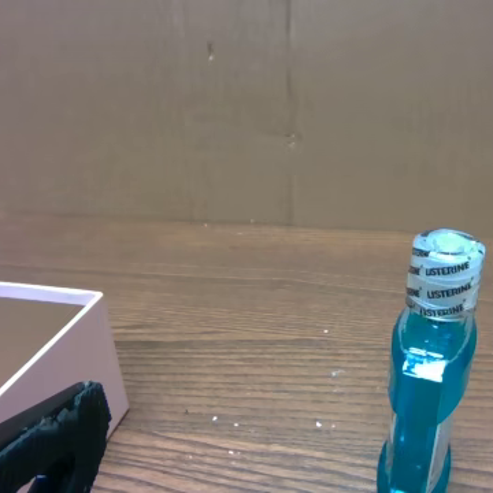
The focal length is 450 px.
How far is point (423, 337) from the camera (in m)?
0.195
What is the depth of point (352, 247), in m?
0.585
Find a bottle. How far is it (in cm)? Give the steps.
Location: (436, 329)
Endpoints: (391, 358), (470, 366)
Size in the image = √((470 - 391)² + (366 - 358)²) = 79 px
True size ≈ 3.7 cm
Distance from the camera = focal length · true size / size in the image = 450 · 3.7 / 79 = 21.1 cm
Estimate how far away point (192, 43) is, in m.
0.547
